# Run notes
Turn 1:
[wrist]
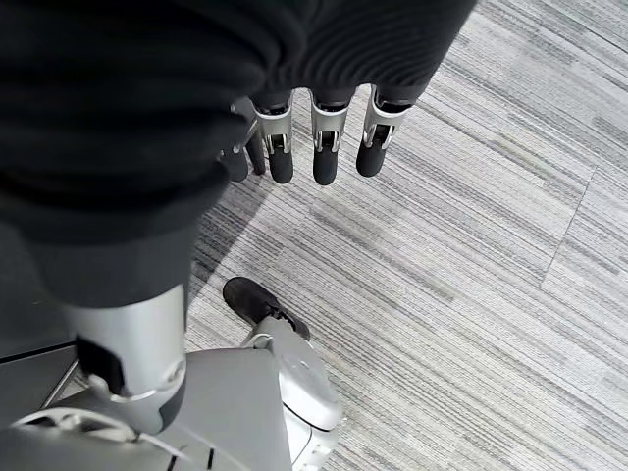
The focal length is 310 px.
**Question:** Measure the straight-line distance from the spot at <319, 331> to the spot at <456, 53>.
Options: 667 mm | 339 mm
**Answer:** 667 mm

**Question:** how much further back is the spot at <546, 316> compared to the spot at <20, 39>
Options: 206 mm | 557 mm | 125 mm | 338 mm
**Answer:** 557 mm

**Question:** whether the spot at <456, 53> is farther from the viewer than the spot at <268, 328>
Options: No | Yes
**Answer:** Yes

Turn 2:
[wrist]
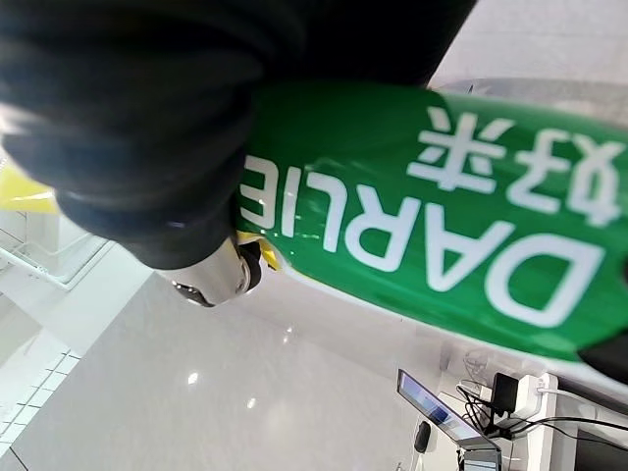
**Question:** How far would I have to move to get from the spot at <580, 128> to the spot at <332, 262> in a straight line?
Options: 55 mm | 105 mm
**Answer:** 55 mm

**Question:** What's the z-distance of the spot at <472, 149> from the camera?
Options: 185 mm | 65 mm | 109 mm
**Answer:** 65 mm

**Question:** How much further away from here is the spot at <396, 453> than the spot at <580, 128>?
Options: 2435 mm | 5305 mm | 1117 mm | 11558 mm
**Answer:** 1117 mm

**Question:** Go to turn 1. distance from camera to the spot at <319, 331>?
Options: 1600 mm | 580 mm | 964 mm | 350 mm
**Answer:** 580 mm

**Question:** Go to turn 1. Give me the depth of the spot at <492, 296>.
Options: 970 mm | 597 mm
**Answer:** 597 mm

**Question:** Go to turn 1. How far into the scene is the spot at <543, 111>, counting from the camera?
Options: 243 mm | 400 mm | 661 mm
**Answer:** 661 mm

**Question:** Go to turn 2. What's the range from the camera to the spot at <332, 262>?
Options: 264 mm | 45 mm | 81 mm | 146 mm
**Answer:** 81 mm

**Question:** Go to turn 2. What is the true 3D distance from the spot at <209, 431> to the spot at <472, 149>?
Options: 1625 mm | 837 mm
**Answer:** 1625 mm

